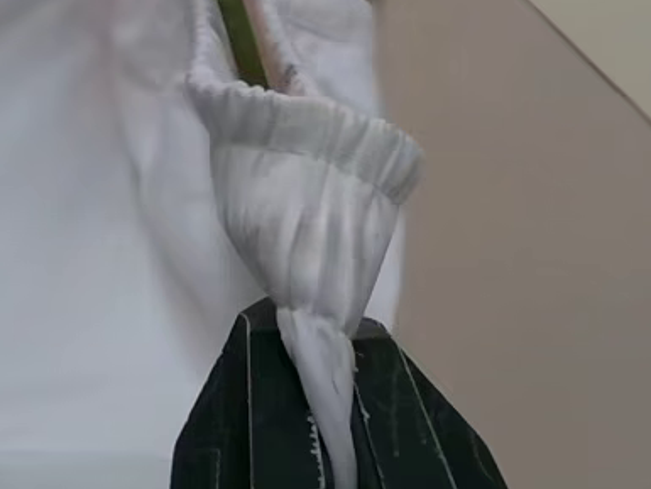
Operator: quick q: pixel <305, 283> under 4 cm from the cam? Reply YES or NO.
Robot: NO.
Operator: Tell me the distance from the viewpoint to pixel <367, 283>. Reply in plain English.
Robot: By my estimate, pixel <367, 283> is 7.6 cm from the camera.
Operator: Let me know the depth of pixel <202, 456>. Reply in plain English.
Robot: From the lens, pixel <202, 456> is about 6.0 cm away.
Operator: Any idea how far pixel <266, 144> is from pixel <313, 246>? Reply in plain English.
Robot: The real-world distance between pixel <266, 144> and pixel <313, 246> is approximately 1.4 cm.
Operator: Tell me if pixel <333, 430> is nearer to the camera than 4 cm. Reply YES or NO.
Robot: NO.
